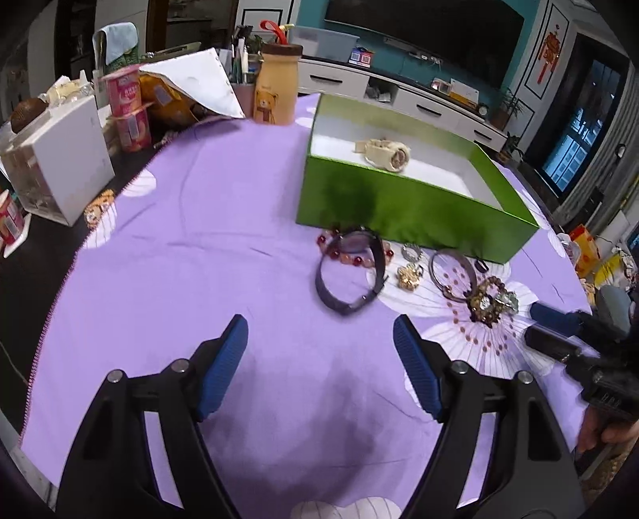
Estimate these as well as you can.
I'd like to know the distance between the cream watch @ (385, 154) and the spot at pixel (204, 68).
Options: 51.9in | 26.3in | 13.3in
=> 13.3in
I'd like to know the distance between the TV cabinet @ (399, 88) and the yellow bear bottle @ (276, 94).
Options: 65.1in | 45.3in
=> 65.1in
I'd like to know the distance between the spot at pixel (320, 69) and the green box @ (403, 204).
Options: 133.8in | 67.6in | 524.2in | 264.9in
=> 67.6in
